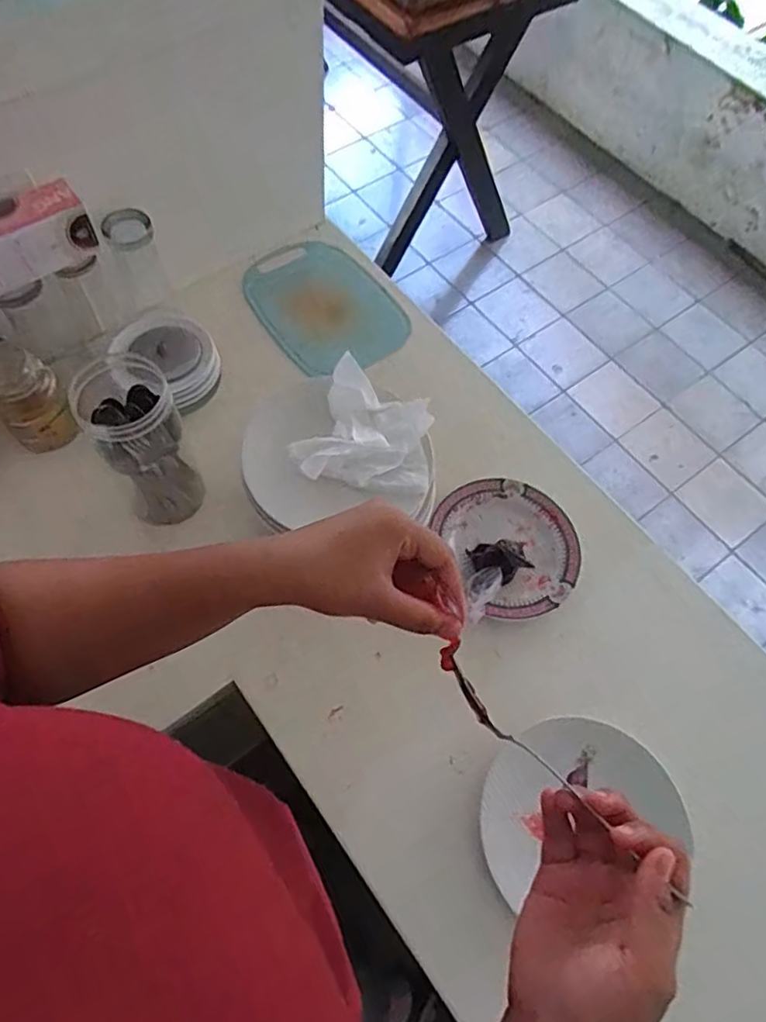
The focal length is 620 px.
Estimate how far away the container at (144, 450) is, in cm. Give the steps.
Opposite edges: (93, 360), (195, 513)
Real size ≈ 19.3 cm
Size in the image = √((195 − 93)² + (513 − 360)²) = 184 px
Distance = focal length × real size ÷ size in the image = 620 × 19.3 ÷ 184 = 65.0 cm
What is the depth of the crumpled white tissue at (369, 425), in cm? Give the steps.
Opposite edges: (346, 352), (424, 494)
Real size ≈ 17.4 cm
Size in the image = √((424 − 346)² + (494 − 352)²) = 162 px
Distance = focal length × real size ÷ size in the image = 620 × 17.4 ÷ 162 = 66.6 cm
